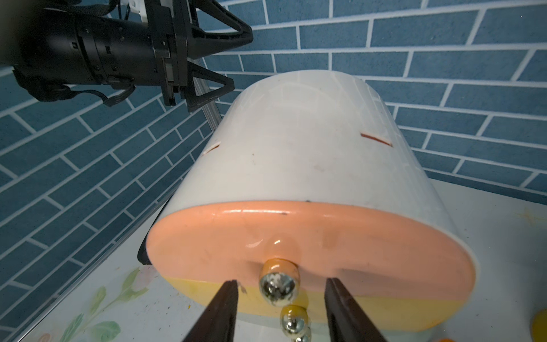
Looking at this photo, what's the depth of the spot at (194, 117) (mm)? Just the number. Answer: 585
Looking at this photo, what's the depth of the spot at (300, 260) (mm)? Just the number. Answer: 99
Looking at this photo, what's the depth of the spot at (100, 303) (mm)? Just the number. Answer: 337
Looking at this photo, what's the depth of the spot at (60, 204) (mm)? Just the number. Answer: 373
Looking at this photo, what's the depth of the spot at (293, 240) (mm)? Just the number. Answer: 91
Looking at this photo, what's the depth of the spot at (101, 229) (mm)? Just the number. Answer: 447
